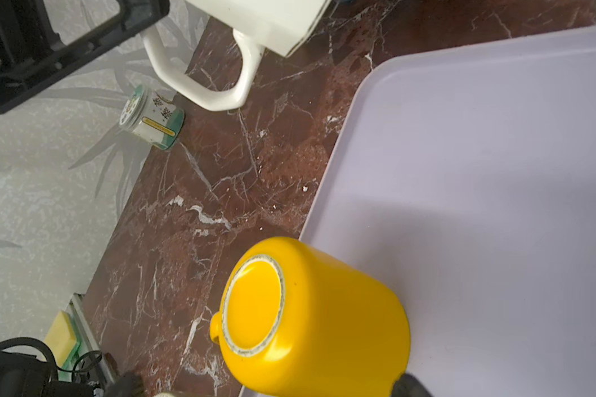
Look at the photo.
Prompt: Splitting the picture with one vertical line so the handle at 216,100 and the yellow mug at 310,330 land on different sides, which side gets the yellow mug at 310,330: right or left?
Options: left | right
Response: right

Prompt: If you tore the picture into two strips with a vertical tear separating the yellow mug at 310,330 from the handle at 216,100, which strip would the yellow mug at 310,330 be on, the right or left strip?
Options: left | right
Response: right

